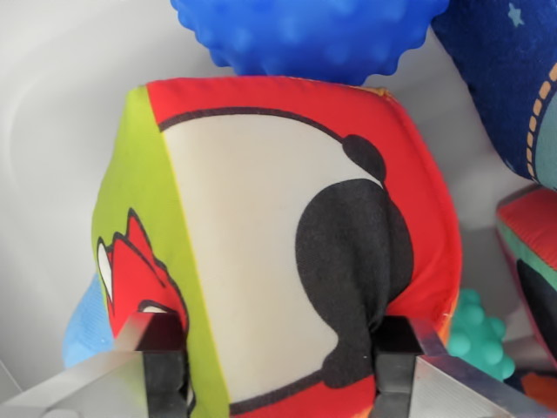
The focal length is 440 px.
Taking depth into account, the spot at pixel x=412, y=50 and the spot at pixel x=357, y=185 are 4 in apart.
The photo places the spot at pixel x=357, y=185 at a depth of 4 in.
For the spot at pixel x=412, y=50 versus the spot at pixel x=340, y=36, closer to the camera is the spot at pixel x=340, y=36.
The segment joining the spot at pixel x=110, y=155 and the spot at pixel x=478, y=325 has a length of 6 in.
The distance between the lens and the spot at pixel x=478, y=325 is 7 in.
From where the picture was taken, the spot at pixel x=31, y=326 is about 8 in away.
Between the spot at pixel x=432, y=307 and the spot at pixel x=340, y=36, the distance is 3 in.
